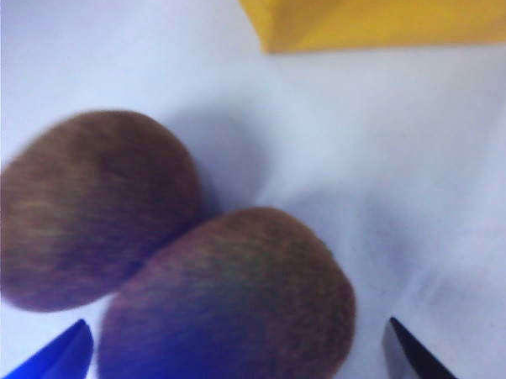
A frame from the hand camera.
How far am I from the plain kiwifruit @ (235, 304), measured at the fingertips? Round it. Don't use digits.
One centimetre

